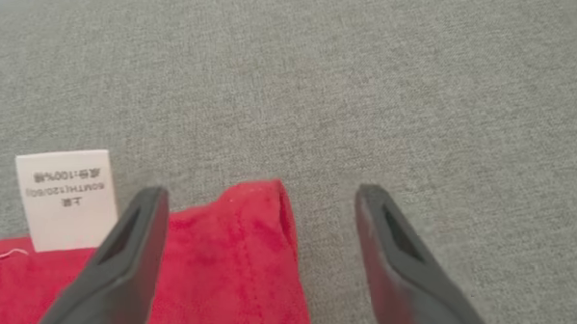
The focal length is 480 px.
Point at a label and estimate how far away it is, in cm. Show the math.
Position in the image: (67, 198)
Endpoints: (22, 205), (114, 195)
Apparent size = √((114 − 22)² + (205 − 195)²) = 93 px
True size ≈ 2.4 cm
Distance from the camera = focal length × true size / apparent size = 480 × 2.4 / 93 = 12.4 cm
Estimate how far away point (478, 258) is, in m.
0.132
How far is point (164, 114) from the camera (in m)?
0.175
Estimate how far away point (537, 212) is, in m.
0.139
